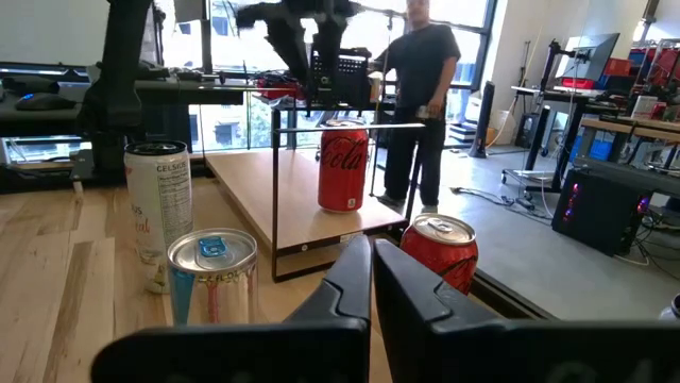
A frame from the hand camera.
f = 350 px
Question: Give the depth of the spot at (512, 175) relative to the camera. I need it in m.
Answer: 3.60 meters

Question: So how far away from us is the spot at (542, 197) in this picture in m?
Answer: 3.22 meters

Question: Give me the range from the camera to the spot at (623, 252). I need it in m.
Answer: 2.39 meters

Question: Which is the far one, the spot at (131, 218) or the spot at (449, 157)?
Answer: the spot at (449, 157)

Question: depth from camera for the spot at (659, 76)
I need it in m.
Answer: 2.80 meters

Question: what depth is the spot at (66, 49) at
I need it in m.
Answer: 2.16 meters

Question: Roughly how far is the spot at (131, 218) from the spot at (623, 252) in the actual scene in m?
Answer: 2.97 meters

